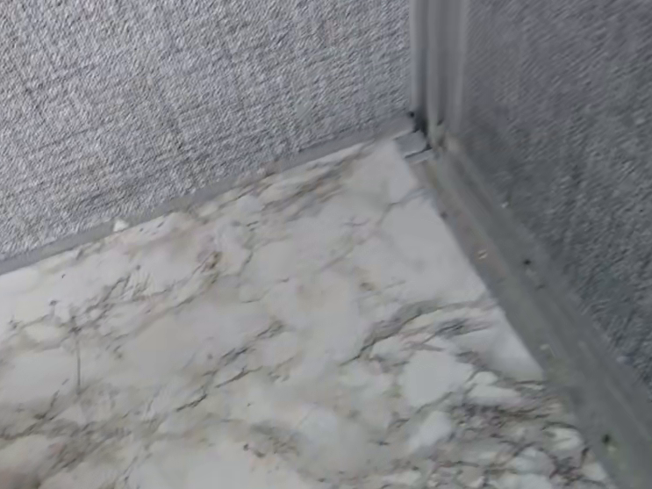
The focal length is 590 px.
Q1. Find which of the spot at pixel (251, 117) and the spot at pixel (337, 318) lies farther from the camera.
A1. the spot at pixel (251, 117)

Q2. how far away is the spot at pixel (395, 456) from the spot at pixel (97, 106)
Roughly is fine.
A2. 42 centimetres

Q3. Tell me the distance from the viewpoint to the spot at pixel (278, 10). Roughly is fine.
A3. 60 centimetres

